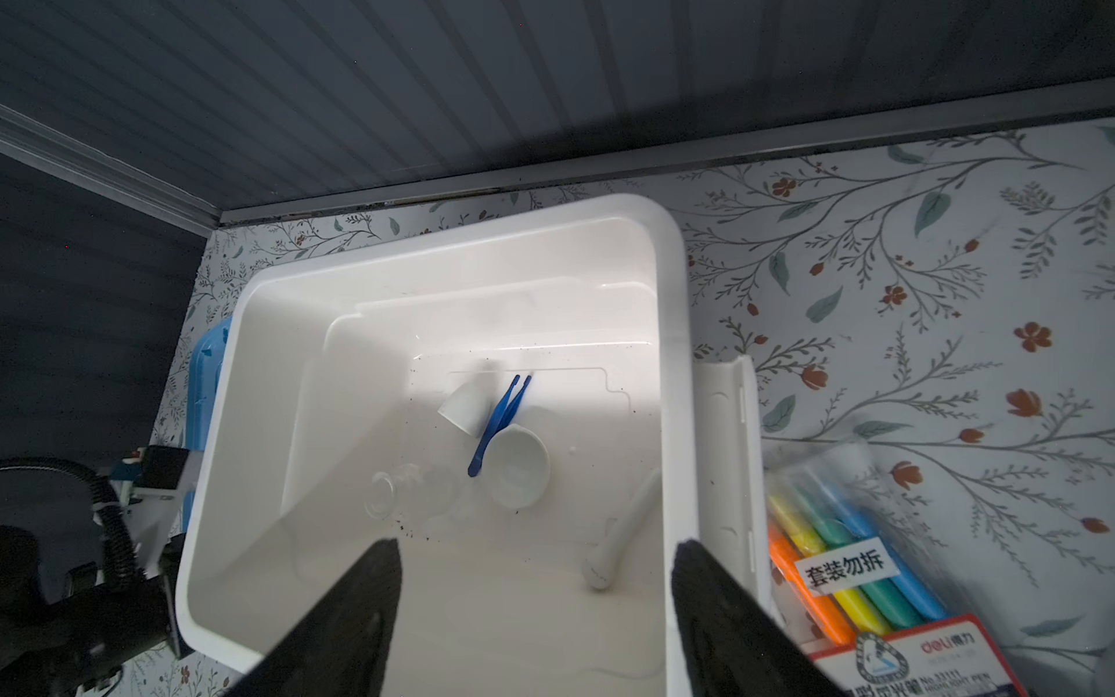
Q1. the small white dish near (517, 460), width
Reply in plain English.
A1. 6.8 centimetres, roughly.

